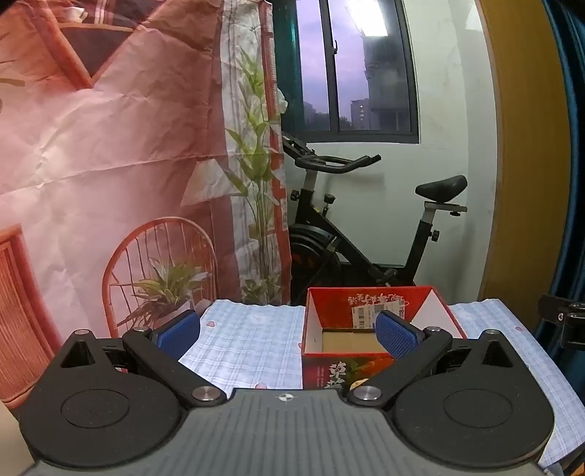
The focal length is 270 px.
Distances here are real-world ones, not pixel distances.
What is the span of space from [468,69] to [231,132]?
3.817 feet

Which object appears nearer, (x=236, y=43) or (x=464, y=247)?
(x=236, y=43)

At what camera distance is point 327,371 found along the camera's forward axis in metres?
0.42

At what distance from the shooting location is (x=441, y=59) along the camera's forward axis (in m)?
1.00

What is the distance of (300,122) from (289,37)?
646 millimetres

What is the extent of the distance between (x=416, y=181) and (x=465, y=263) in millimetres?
507

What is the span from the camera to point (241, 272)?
38.76 inches

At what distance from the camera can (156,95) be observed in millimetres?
538

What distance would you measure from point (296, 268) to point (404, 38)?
1462mm

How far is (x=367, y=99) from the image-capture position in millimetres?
1370

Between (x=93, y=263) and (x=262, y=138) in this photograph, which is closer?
(x=93, y=263)

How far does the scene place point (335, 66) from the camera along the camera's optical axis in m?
1.37

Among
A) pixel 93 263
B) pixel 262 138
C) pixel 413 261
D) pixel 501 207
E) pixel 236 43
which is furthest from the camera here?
pixel 413 261

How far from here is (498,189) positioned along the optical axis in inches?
26.81

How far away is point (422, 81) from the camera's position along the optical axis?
3.634 feet

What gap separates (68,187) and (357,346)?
70.3cm

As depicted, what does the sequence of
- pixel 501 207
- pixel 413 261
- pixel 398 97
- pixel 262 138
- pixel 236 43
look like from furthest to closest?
pixel 398 97, pixel 413 261, pixel 262 138, pixel 236 43, pixel 501 207

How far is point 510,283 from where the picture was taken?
714 millimetres

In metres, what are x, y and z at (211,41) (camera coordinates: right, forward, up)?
(-0.233, 0.650, 0.640)

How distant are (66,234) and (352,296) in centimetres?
62.7

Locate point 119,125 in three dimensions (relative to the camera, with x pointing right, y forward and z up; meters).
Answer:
(-0.363, 0.471, 0.266)

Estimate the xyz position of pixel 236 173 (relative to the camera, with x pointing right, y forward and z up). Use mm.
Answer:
(-169, 885, 250)

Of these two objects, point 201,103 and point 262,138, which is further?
point 262,138
